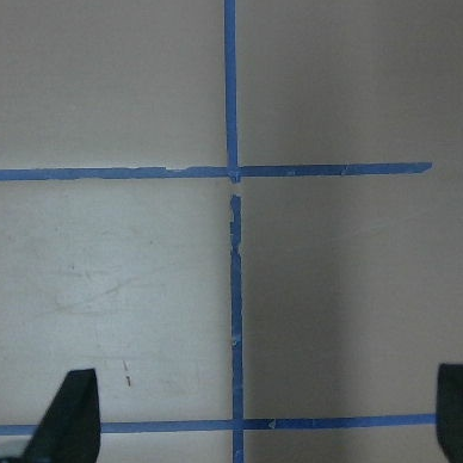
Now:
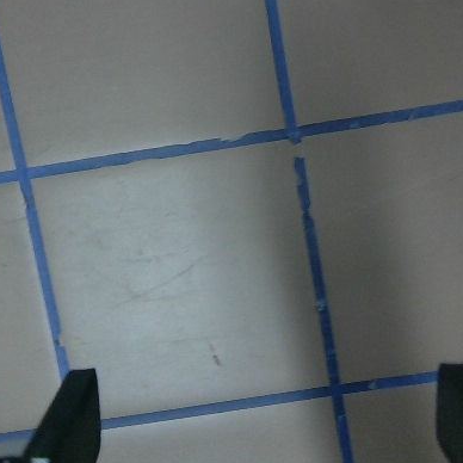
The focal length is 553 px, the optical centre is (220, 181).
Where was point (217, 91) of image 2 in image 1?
[168, 123]
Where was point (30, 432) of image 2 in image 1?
out of view
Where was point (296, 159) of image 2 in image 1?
[233, 197]
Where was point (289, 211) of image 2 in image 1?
[220, 246]
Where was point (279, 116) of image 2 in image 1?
[223, 154]
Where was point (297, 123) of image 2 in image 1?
[239, 163]
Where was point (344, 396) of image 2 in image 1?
[244, 432]
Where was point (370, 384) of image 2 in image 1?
[270, 423]
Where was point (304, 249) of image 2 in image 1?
[229, 284]
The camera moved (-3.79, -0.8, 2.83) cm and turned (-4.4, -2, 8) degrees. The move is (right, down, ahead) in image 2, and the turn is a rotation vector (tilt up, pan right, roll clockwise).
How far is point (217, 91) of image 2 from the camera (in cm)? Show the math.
Match in image 1: (168, 123)
Lens distortion: small
Corrected for the turn = (168, 123) rotated by (4.4, 2, -8) degrees = (176, 87)
Parallax in x = 176 − 217 = -41 px
Pixels from centre = 176 − 220 = -44 px
Depth = (focal length × move right − pixels from centre × move ahead) / parallax = (553 × (-3.79) − (-44) × 2.83) / (-41) = (-2095.87 − (-124.52)) / (-41) = -1971.35 / (-41) = 48.1 cm
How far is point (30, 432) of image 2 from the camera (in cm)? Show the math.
Match in image 1: out of view, so can't triangulate
Estimated depth ≈ 51.3 cm
